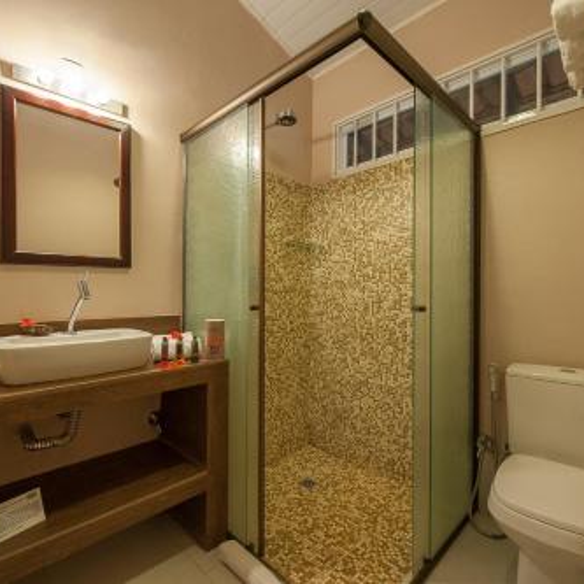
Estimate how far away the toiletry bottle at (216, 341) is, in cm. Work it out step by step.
Endpoints: (214, 318), (214, 359)
Actual size ~ 19.1 cm
Size in pixels = 359 - 318 = 41 px
Focal length ~ 370 px
Depth = focal length * actual size / size in pixels = 370 * 19.1 / 41 = 172.4 cm
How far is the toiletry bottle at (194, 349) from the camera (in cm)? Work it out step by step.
Endpoints: (196, 335), (194, 362)
Actual size ~ 13.0 cm
Size in pixels = sqrt((196 - 194)**2 + (362 - 335)**2) = 27 px
Depth = focal length * actual size / size in pixels = 370 * 13.0 / 27 = 178.1 cm
